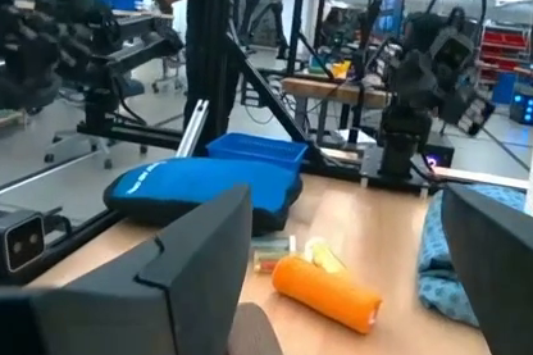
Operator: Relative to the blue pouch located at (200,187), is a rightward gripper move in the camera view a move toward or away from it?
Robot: Away from.
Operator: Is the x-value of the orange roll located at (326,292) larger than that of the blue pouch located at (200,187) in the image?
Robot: Yes.
